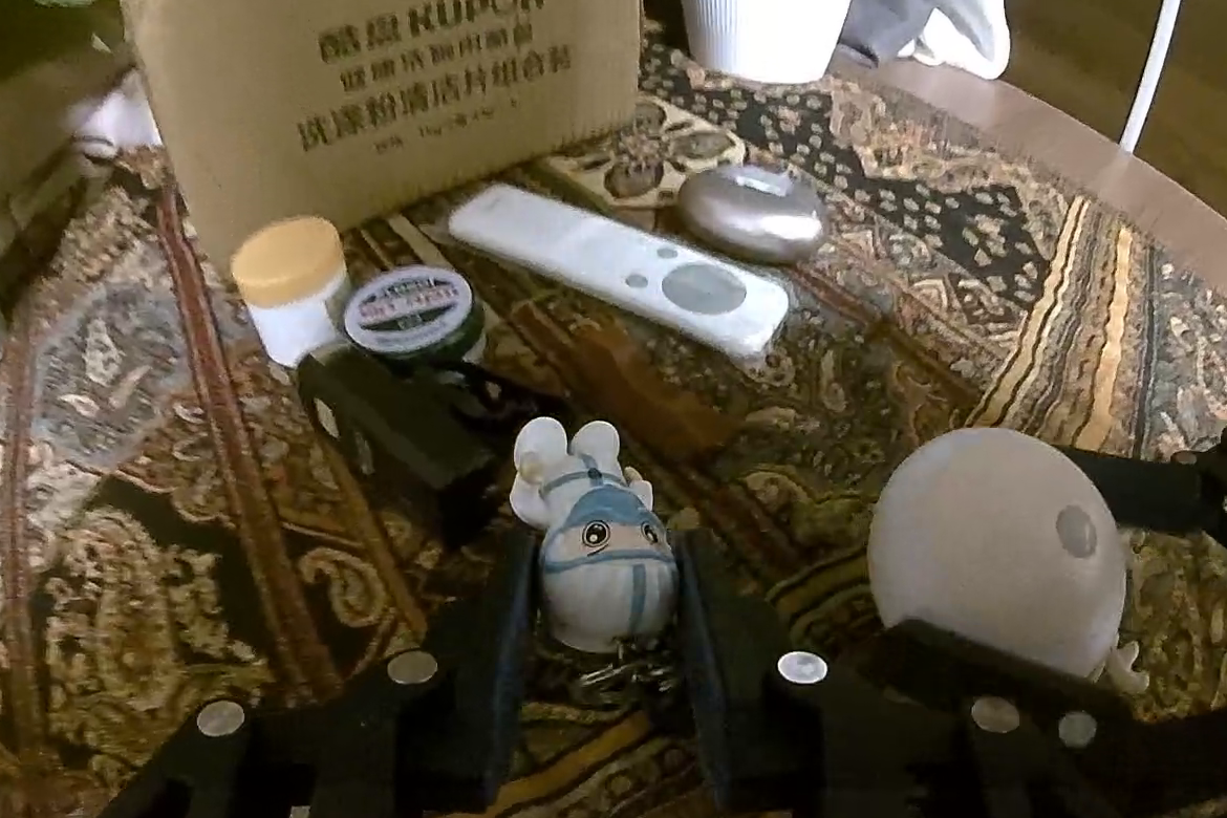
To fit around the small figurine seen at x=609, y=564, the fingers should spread 0.022m.
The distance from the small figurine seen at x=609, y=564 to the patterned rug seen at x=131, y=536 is 0.158m.
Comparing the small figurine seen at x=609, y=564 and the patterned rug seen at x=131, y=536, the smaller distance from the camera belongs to the small figurine.
